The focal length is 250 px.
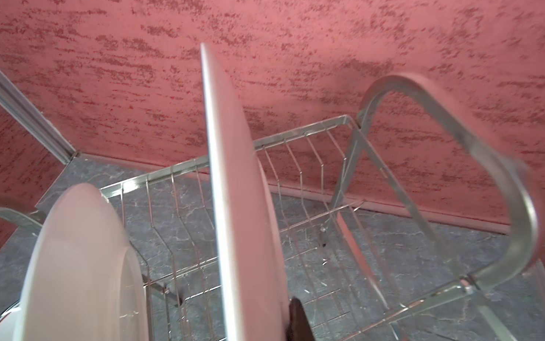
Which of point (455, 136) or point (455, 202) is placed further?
point (455, 202)

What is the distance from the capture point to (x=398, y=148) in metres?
0.456

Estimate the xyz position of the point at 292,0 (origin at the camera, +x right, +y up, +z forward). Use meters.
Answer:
(0.024, 0.191, 0.306)

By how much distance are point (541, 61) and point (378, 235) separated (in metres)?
0.362

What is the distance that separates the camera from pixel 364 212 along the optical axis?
57.6cm

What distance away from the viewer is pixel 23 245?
54.9cm

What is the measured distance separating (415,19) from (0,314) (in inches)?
32.64

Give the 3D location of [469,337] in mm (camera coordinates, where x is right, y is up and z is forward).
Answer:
(348, -277, 434)

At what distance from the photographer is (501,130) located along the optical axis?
388mm

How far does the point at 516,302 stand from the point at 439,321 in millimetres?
158

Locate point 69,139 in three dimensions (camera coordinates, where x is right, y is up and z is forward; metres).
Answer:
(-0.555, 0.077, 0.679)

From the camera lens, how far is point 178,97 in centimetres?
47.1

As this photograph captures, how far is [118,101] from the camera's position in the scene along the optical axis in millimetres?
517

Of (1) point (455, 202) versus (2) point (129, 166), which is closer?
(1) point (455, 202)

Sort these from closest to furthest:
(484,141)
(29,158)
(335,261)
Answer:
(484,141)
(335,261)
(29,158)

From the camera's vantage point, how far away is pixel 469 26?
290mm

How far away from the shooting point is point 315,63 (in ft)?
1.184

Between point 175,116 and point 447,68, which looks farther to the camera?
point 175,116

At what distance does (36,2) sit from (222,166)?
53.0 centimetres

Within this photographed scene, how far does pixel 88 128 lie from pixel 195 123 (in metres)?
0.318

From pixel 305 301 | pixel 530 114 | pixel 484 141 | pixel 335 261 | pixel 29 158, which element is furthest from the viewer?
pixel 29 158

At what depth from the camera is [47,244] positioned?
98mm

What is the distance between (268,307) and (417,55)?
36.4 cm
